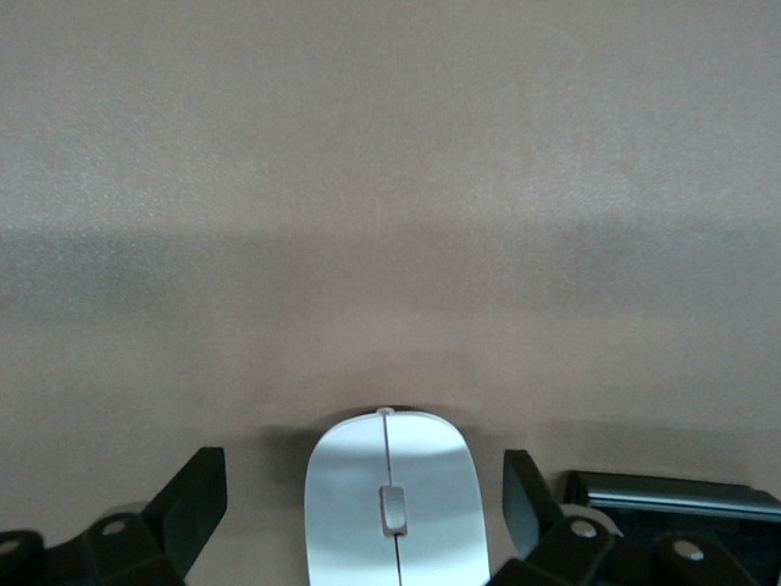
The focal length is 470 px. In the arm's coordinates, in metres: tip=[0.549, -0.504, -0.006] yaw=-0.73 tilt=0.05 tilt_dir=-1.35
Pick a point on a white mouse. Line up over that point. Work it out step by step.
White mouse: at (391, 507)
Where the gripper would land: (364, 477)
Gap right in the picture ~ 0.009 m
Gap up in the picture ~ 0.001 m
Picture right, in the arm's axes = (cos(yaw), sin(yaw)) = (cos(-0.73), sin(-0.73)) = (0.745, -0.667)
Picture up, in the arm's axes = (-sin(yaw), cos(yaw)) = (0.667, 0.745)
Move = gap right * picture right + gap up * picture up = 0.009 * (0.745, -0.667) + 0.001 * (0.667, 0.745) = (0.007, -0.005) m
New position = tip + move = (0.549, -0.504) + (0.007, -0.005) = (0.556, -0.509) m
Length of the move = sqrt(0.007**2 + (-0.005)**2) = 0.009 m
Lined up before moving (within 0.02 m)? 0.009 < 0.02, so yes
